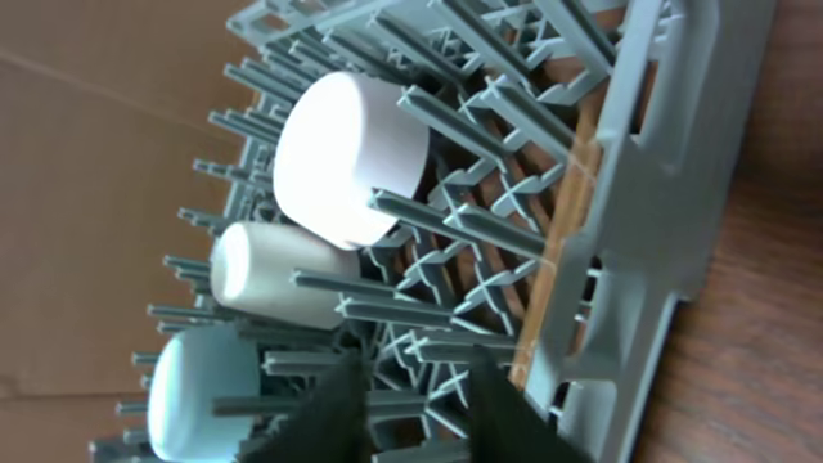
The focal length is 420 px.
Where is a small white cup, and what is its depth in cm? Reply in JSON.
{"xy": [352, 147], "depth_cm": 22.6}
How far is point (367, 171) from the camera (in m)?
0.228
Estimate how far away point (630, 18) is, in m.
0.122
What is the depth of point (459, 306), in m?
0.244
